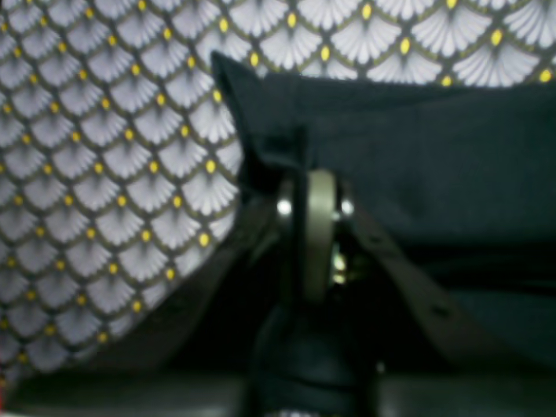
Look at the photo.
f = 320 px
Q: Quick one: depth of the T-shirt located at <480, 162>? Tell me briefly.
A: Estimated at 5.0 in.
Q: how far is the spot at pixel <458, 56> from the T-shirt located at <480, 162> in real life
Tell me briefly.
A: Best guess: 2.1 in.
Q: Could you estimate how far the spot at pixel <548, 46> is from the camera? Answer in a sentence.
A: It's 5.0 in away.
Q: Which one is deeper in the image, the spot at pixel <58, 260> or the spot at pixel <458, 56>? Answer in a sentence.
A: The spot at pixel <58, 260> is further.
